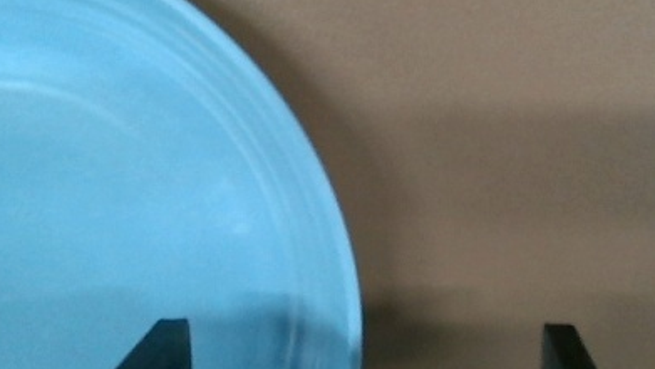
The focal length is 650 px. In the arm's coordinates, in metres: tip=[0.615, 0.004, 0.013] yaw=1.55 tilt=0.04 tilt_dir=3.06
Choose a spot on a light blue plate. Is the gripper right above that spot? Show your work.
Light blue plate: pixel (92, 170)
Where the gripper would land: (374, 320)
Error right in the image: about -0.072 m
Error up in the image: about 0.044 m
Image right, in the arm's axes = (cos(yaw), sin(yaw)) = (cos(1.55), sin(1.55)) = (0.021, 1.000)
Image up, in the arm's axes = (-sin(yaw), cos(yaw)) = (-1.000, 0.021)
Move = error right * image right + error up * image up = -0.072 * (0.021, 1.000) + 0.044 * (-1.000, 0.021) = (-0.046, -0.071) m
New position = tip + move = (0.615, 0.004) + (-0.046, -0.071) = (0.569, -0.067) m
Distance to move = sqrt((-0.046)^2 + (-0.071)^2) = 0.085 m
Lined up (within 0.02 m)? 0.085 >= 0.02, so no
